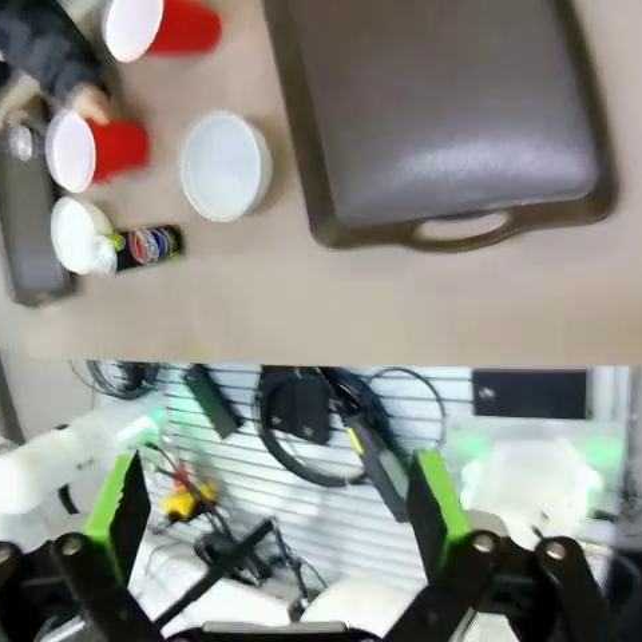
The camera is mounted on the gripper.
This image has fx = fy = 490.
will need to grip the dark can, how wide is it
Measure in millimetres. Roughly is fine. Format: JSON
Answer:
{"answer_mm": 45}
